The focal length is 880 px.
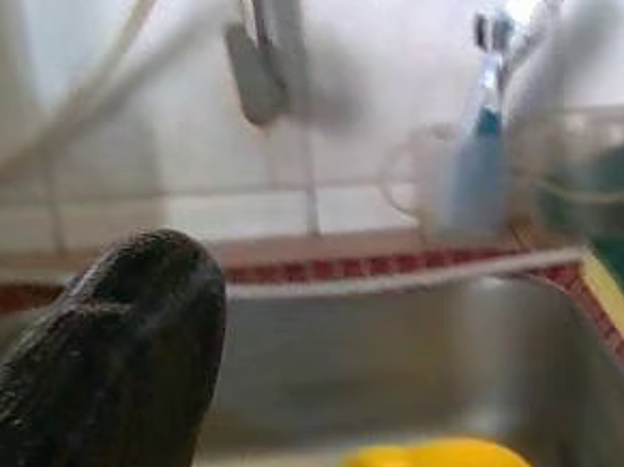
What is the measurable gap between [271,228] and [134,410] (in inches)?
22.85

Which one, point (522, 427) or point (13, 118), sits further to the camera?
point (13, 118)

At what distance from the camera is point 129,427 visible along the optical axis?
77 millimetres

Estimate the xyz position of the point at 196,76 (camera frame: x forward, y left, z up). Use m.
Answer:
(0.626, 0.080, 0.112)

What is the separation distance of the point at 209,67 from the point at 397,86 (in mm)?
134

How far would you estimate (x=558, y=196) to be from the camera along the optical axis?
21.01 inches

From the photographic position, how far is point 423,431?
595 millimetres

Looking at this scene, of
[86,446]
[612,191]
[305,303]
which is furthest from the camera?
[305,303]

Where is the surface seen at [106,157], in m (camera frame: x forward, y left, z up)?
(0.644, 0.145, 0.055)

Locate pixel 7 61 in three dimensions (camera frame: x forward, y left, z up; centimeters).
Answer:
(62.7, 20.7, 12.0)

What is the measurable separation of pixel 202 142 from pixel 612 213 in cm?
29.5

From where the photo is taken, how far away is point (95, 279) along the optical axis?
88 millimetres

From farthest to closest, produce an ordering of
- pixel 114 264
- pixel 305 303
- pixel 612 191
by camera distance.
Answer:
pixel 305 303
pixel 612 191
pixel 114 264

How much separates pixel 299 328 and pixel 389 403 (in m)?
0.083

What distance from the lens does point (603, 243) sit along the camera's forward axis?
1.631ft

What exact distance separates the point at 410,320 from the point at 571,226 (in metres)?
0.124

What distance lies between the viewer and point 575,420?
506 mm

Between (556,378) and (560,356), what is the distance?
0.015m

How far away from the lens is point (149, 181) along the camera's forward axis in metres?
0.649

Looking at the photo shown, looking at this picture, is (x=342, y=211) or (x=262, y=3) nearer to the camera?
(x=262, y=3)

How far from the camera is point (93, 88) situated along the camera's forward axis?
623 mm

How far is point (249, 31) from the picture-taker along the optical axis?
1.907 feet

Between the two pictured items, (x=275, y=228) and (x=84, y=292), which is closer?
(x=84, y=292)
